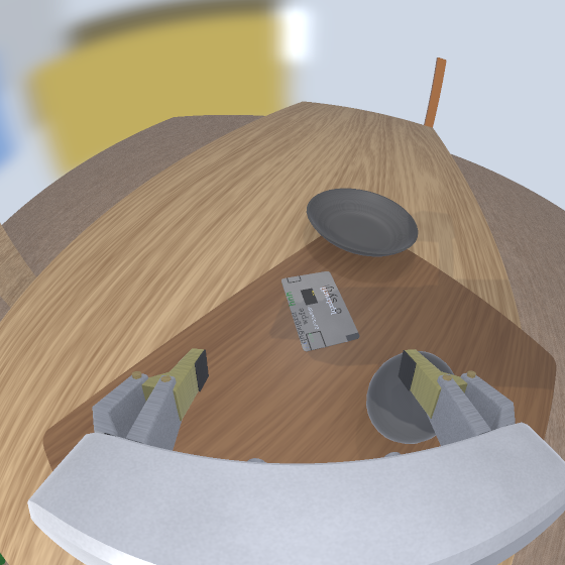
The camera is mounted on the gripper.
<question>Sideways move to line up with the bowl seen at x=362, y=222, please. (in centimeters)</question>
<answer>The lateral shift required before the jaws line up with the bowl seen at x=362, y=222 is 9.1 cm to the right.</answer>
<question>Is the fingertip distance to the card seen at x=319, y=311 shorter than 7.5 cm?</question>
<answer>Nope</answer>
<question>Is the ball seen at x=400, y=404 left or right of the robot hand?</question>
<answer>To grasp the ball seen at x=400, y=404, the jaws have to slide right.</answer>
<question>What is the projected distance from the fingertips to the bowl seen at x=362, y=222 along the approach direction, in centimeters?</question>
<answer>The approach depth from the fingertips to the bowl seen at x=362, y=222 is about 22.7 cm.</answer>
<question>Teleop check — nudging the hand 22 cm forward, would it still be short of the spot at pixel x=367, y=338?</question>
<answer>Nope</answer>
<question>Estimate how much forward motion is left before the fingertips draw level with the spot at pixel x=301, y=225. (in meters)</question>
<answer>Projected onto the approach axis, the distance from the fingertips to the spot at pixel x=301, y=225 comes to 0.221 m.</answer>
